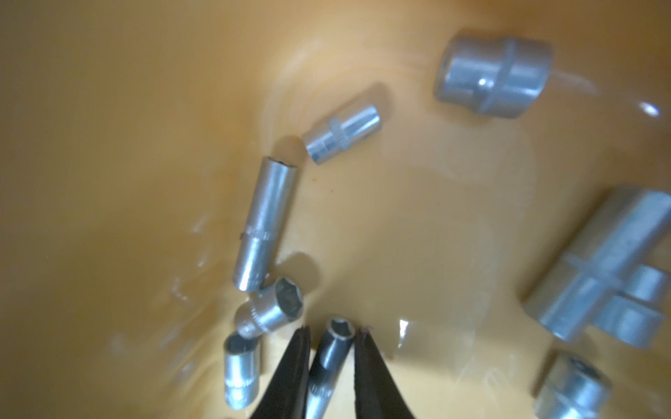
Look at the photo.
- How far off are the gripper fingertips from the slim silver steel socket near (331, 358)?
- The slim silver steel socket near (331, 358) is located 0.6 cm from the end effector's fingertips.
